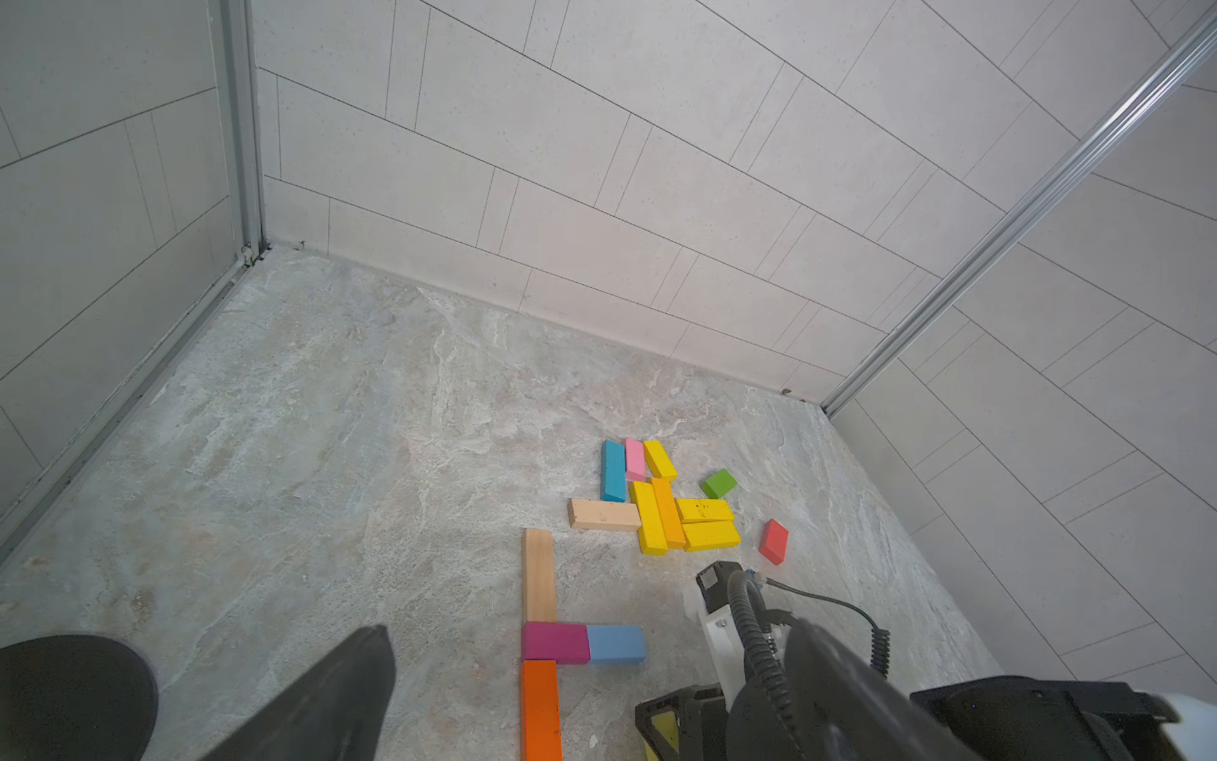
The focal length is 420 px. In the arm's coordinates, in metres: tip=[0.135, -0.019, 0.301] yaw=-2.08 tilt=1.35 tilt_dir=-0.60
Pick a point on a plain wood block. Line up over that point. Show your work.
Plain wood block: pixel (540, 573)
Going straight down, the gripper lands: below the picture
Error right in the picture ~ 0.068 m
Error up in the picture ~ 0.168 m
Picture right, in the arm's axes = (cos(yaw), sin(yaw)) = (cos(-2.08), sin(-2.08)) = (-0.487, -0.873)
Picture up, in the arm's axes = (-sin(yaw), cos(yaw)) = (0.873, -0.487)
Move = error right * picture right + error up * picture up = 0.068 * (-0.487, -0.873) + 0.168 * (0.873, -0.487) = (0.114, -0.141) m
Goal = tip + move = (0.135, -0.019) + (0.114, -0.141) = (0.249, -0.160) m
Length of the move = sqrt(0.114**2 + (-0.141)**2) = 0.181 m
Lined up to begin with (within 0.02 m)? 0.181 >= 0.02, so no
